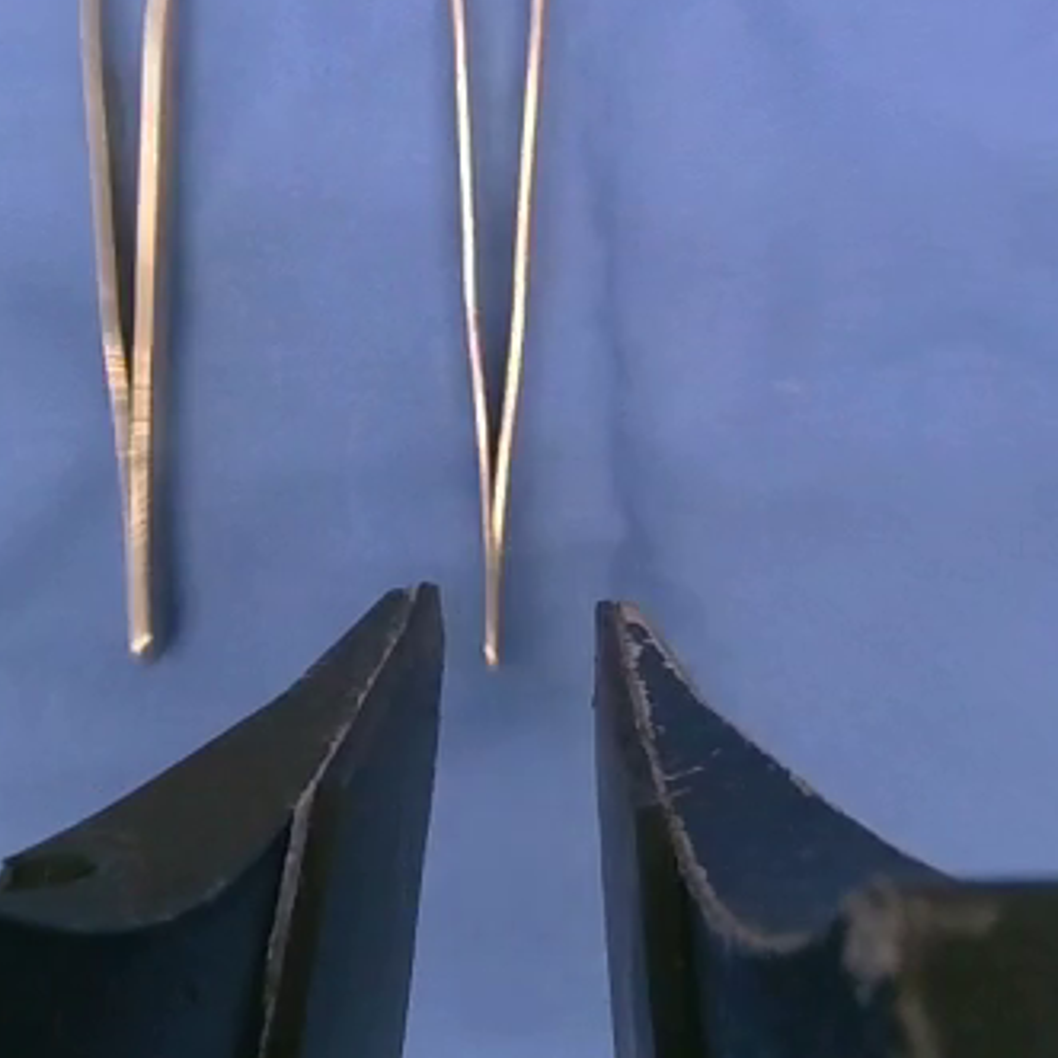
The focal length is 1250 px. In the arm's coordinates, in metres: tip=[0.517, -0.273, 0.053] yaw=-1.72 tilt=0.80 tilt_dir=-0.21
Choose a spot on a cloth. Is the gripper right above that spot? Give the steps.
Cloth: at (1056, 359)
Going straight down, the gripper lands at: (509, 580)
Error right in the image ≈ 0.080 m
Error up in the image ≈ 0.032 m
Image right, in the arm's axes = (cos(yaw), sin(yaw)) = (cos(-1.72), sin(-1.72)) = (-0.149, -0.989)
Image up, in the arm's axes = (-sin(yaw), cos(yaw)) = (0.989, -0.149)
Move = error right × image right + error up × image up = 0.080 × (-0.149, -0.989) + 0.032 × (0.989, -0.149) = (0.020, -0.084) m
New position = tip + move = (0.517, -0.273) + (0.020, -0.084) = (0.537, -0.357) m
Length of the move = √(0.020² + (-0.084)²) = 0.086 m
Lined up (within 0.02 m)? 0.086 ≥ 0.02, so no
